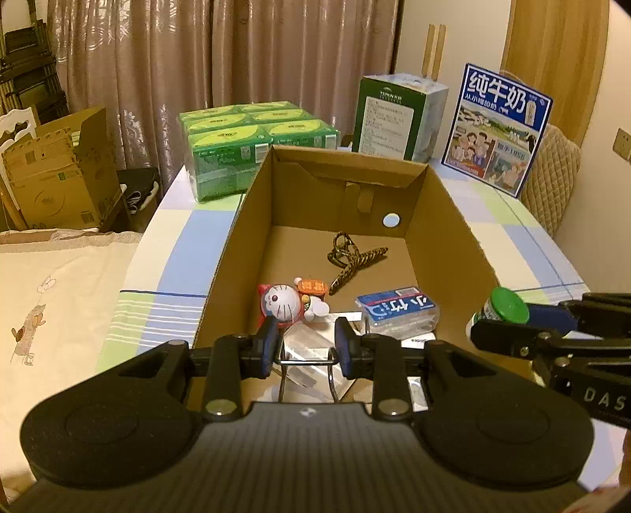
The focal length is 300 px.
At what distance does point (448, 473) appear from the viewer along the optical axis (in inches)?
1.48

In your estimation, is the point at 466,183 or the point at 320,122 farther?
the point at 466,183

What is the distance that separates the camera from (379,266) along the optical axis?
1.278 feet

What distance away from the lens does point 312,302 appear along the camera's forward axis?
0.967 feet

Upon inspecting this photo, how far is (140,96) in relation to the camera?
1201 mm

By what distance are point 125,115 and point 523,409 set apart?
1754 millimetres

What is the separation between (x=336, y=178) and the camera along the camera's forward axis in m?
0.376

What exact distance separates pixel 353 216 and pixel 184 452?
0.391 m

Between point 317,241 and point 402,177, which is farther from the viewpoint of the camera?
point 317,241

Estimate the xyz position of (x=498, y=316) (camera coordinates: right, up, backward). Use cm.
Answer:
(10.6, -3.7, -13.6)

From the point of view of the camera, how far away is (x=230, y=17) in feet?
3.149

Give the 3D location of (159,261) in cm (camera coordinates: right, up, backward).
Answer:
(-20.3, -1.5, -36.5)

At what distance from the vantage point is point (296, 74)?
1.236m

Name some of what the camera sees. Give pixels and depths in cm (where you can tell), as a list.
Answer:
- green-capped bottle (503, 310): 13.7 cm
- blue milk carton (499, 130): 54.6 cm
- blue-white pack (396, 310): 28.4 cm
- open cardboard box (438, 233): 32.1 cm
- green milk carton box (394, 115): 47.0 cm
- metal wire clip (305, 362)

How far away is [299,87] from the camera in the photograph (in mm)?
1276

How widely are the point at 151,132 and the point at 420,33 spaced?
1.425m

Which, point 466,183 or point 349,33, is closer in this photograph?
point 466,183

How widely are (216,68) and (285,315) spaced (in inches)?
51.16
